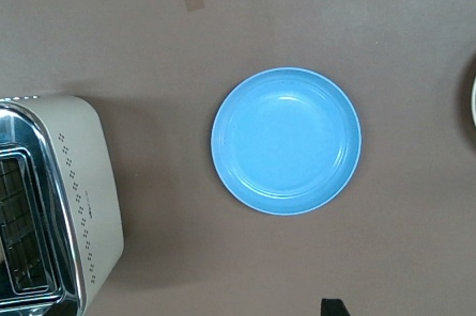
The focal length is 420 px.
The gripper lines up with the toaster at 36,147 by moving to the left.
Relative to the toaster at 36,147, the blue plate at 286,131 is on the right in the image.
